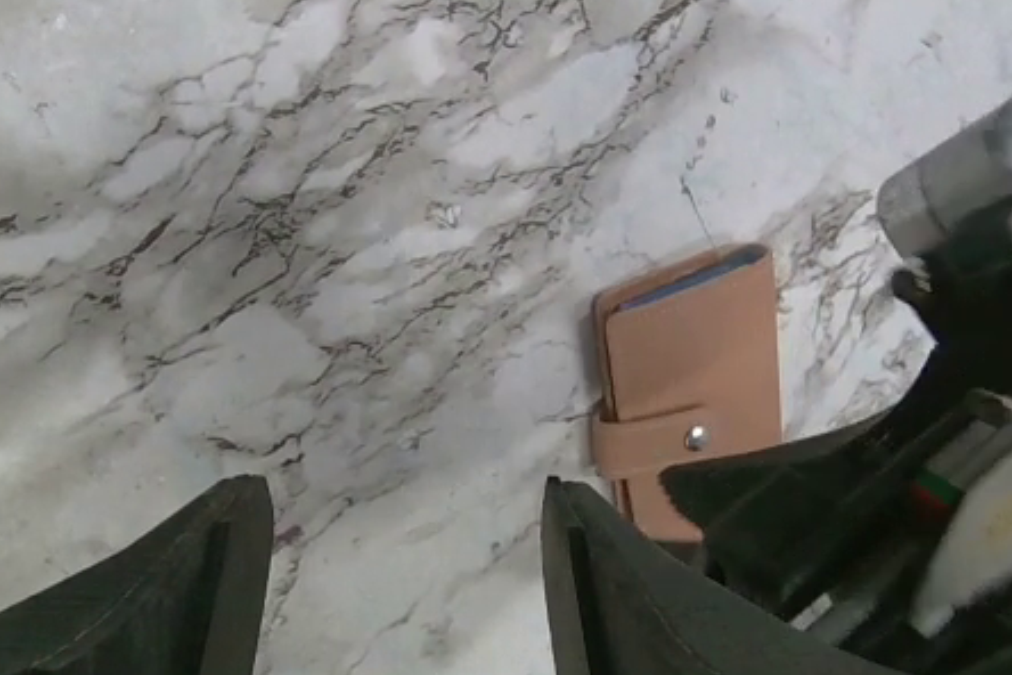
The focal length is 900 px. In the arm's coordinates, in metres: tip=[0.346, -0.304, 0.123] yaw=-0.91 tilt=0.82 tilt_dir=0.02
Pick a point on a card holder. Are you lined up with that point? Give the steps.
Card holder: pixel (682, 331)
Where the gripper would land if it went straight down: (201, 377)
Offset right in the picture ≈ 0.160 m
Offset up in the picture ≈ -0.001 m
Picture right, in the arm's axes = (cos(yaw), sin(yaw)) = (cos(-0.91), sin(-0.91)) = (0.614, -0.790)
Picture up, in the arm's axes = (-sin(yaw), cos(yaw)) = (0.790, 0.614)
Move = offset right · picture right + offset up · picture up = 0.160 · (0.614, -0.790) + (-0.001) · (0.790, 0.614) = (0.097, -0.127) m
Goal = tip + move = (0.346, -0.304) + (0.097, -0.127) = (0.443, -0.431) m
Length of the move = √(0.097² + (-0.127)²) = 0.160 m
Lined up (within 0.02 m)? 0.160 ≥ 0.02, so no
